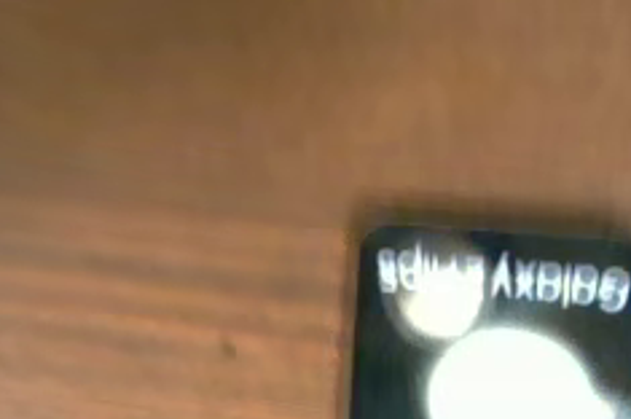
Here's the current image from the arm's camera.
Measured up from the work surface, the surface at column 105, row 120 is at 0 mm.
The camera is 237 mm above the work surface.
